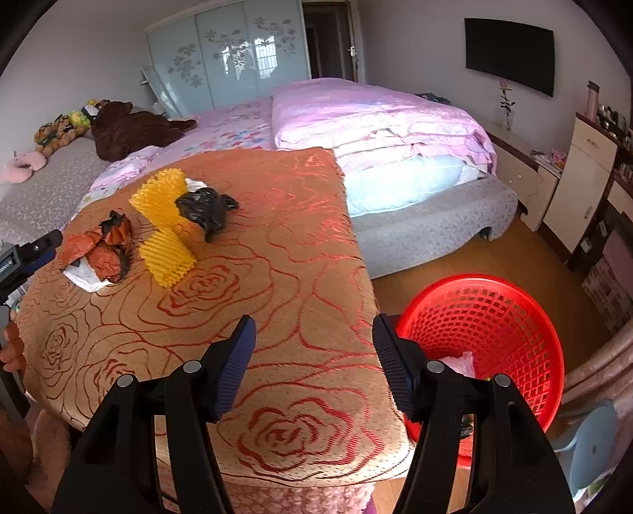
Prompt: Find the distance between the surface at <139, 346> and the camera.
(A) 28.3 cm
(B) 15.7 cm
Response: B

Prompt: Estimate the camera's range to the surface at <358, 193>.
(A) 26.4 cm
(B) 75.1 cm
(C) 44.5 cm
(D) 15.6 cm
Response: B

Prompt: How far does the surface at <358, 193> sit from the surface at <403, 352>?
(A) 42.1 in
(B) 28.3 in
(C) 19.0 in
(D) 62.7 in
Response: B

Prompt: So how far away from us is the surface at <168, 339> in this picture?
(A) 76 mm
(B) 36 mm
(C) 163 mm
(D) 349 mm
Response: C

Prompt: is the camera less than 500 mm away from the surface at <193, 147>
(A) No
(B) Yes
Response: A

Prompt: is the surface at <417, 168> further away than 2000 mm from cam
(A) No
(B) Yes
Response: A

